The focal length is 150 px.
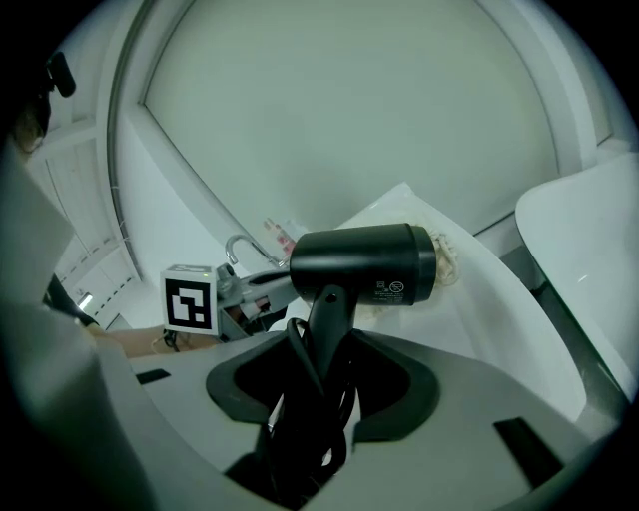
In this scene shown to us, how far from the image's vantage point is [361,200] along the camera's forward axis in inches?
21.75

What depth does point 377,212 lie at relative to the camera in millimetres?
422

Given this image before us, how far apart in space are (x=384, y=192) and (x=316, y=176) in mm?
269

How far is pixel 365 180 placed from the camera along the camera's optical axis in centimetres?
50.7

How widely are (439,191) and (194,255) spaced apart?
4.398 feet

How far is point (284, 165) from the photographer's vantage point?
1.812 feet

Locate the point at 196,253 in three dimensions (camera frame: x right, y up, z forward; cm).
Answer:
(-79.4, 1.2, 79.4)

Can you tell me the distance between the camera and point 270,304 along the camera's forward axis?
7.41 inches

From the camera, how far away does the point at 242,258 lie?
75.2 cm

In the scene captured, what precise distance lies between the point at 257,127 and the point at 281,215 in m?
0.400

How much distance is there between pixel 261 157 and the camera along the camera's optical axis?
1.811 ft

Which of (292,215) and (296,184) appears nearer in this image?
(296,184)

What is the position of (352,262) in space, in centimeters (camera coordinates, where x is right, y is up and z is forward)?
(2.4, -0.6, 11.6)

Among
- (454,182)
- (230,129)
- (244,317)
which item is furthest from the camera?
(230,129)

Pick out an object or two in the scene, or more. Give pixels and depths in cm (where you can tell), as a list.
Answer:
- bundled black cord (305, 419)
- black hair dryer (365, 260): 11.4 cm

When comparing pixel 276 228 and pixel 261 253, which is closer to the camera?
pixel 276 228

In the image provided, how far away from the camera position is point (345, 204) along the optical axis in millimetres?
579

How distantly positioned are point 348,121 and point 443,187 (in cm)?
40.6
